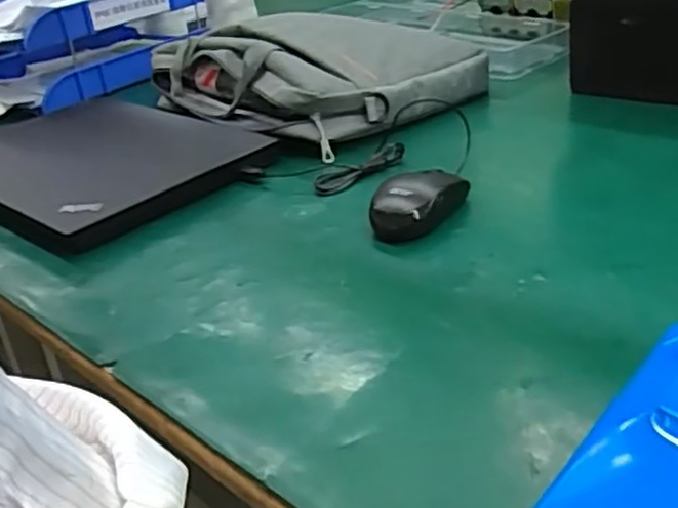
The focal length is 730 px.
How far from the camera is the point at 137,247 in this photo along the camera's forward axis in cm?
63.9

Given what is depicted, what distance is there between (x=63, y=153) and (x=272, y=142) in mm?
234

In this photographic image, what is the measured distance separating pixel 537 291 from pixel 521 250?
0.163ft

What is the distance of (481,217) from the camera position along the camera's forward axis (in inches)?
25.10

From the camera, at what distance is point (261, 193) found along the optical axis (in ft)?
2.37

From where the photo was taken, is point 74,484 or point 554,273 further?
point 554,273

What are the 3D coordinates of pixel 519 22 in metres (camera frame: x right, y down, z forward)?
(0.290, -0.373, 1.129)

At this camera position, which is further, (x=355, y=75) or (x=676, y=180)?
(x=355, y=75)

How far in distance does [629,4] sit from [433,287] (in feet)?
1.50

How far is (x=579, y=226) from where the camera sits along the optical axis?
24.03 inches

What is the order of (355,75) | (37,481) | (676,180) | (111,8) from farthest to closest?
(111,8), (355,75), (676,180), (37,481)

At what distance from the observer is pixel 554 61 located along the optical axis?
101.6 cm

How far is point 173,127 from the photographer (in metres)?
0.85

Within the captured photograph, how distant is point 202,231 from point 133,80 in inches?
20.69

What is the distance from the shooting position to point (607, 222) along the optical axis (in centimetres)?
61.7

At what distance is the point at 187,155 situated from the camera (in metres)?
0.77

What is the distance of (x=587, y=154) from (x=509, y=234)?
21.4 centimetres

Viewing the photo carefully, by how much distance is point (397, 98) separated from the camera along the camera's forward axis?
0.81 metres

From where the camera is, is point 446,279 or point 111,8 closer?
point 446,279

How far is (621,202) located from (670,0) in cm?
26.2

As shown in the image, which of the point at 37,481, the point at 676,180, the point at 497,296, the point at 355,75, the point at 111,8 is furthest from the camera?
the point at 111,8

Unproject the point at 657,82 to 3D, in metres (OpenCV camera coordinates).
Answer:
(0.368, -0.199, 0.822)

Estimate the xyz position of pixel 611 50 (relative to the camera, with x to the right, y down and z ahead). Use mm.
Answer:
(322, -240, 834)
